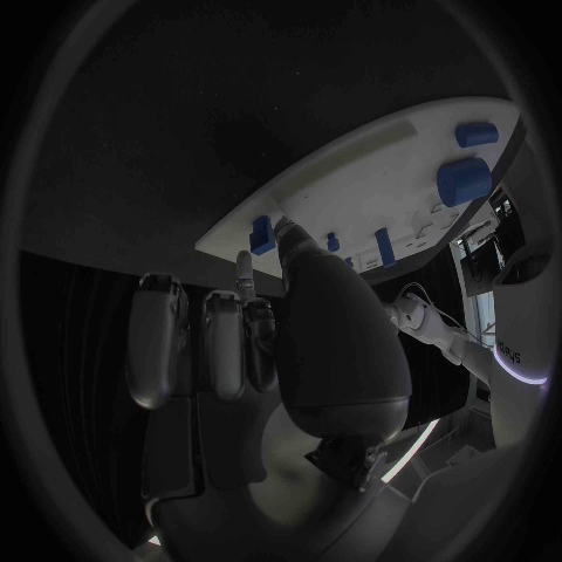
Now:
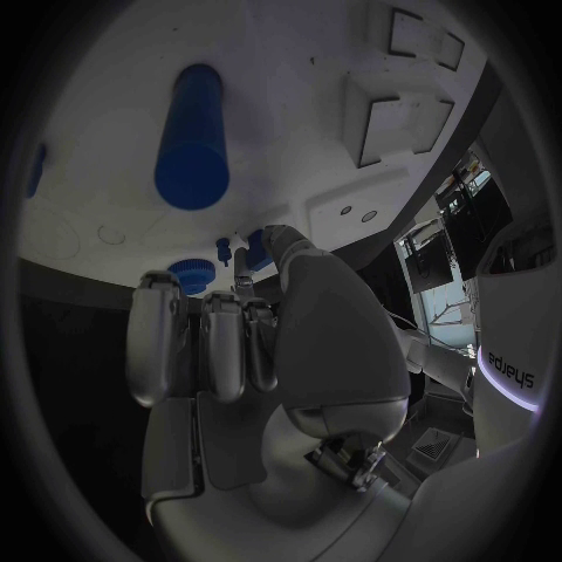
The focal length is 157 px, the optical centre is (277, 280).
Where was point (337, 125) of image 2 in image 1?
[410, 222]
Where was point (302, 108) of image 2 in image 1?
[400, 222]
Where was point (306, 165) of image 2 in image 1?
[395, 233]
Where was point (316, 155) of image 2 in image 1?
[400, 230]
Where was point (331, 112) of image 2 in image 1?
[409, 220]
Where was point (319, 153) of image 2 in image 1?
[401, 230]
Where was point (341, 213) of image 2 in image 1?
[406, 246]
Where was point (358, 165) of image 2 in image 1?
[416, 239]
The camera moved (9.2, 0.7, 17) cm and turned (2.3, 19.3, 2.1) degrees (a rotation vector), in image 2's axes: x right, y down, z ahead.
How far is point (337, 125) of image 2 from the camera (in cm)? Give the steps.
In image 1: (410, 222)
Lens distortion: too large to triangulate
Depth ≈ 7.4 cm
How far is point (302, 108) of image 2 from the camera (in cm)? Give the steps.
In image 1: (400, 222)
Lens distortion: too large to triangulate
Depth ≈ 6.2 cm
